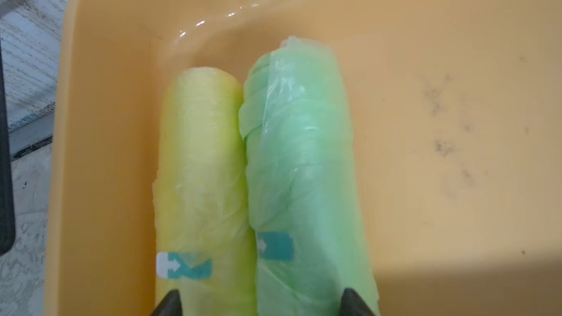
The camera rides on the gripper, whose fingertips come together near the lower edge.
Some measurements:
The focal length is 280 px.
To bring the fingertips to the yellow roll at (205, 234), the gripper must move 20mm to the left, 16mm up and 13mm forward.
The straight-line distance between the gripper tips and the green roll at (295, 119) is 60mm.
